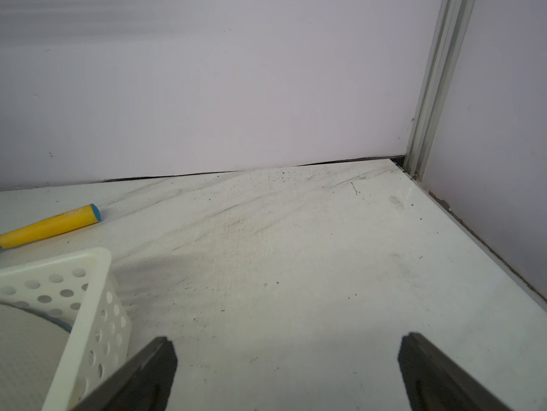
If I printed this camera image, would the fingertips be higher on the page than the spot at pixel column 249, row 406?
Yes.
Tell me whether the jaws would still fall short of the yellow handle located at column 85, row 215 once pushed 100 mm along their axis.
Yes
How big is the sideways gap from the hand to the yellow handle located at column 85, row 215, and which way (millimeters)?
275 mm left, more or less.
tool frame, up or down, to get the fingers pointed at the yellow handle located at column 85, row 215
It's down.
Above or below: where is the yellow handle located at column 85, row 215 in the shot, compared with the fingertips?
The yellow handle located at column 85, row 215 appears above the fingertips in the shot.
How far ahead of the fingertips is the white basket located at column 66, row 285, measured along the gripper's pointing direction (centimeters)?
Estimated 8.4 cm.
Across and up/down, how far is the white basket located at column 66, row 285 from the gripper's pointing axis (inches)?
The gripper should go 7.0 in left and 2.0 in down.
